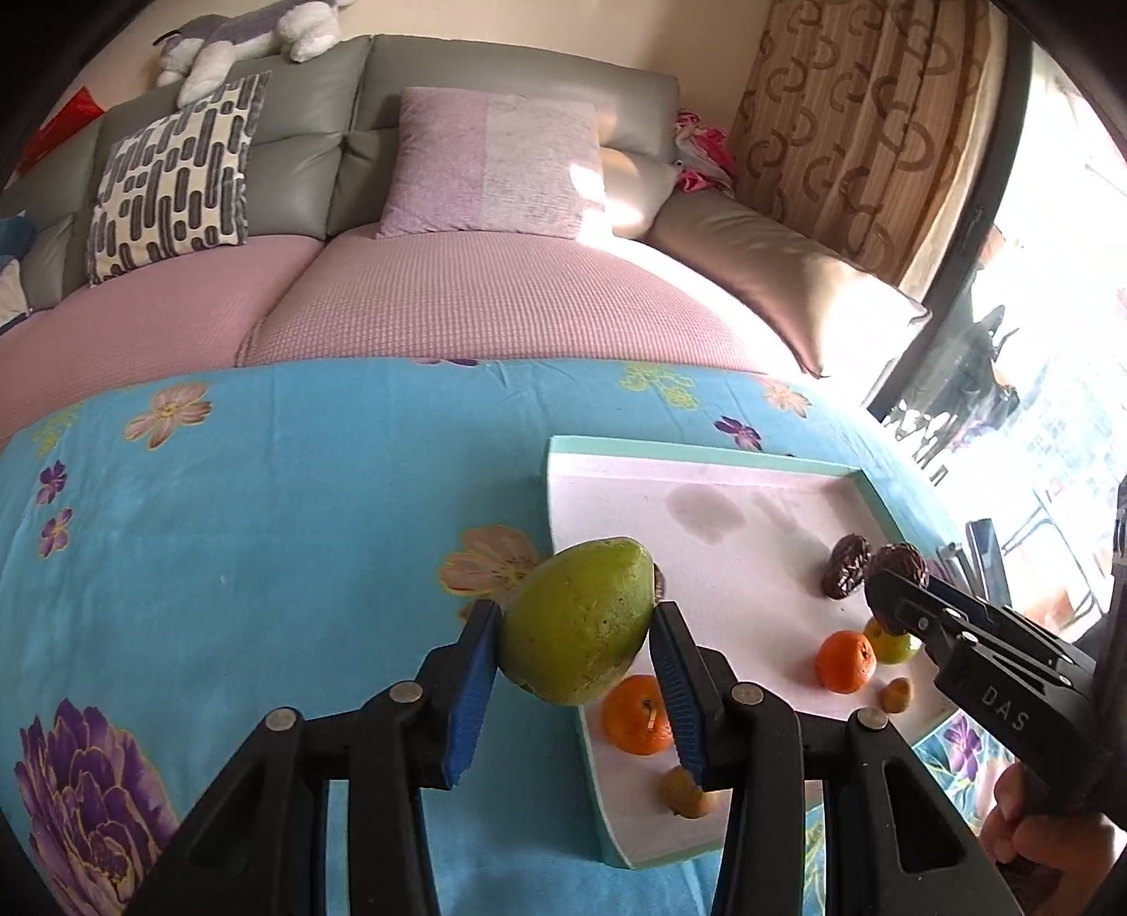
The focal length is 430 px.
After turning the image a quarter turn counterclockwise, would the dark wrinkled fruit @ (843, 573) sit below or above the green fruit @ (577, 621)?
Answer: Above.
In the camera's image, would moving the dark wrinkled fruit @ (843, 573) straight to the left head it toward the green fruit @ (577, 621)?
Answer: Yes.
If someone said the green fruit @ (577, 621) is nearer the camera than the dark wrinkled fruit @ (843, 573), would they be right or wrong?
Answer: Right.
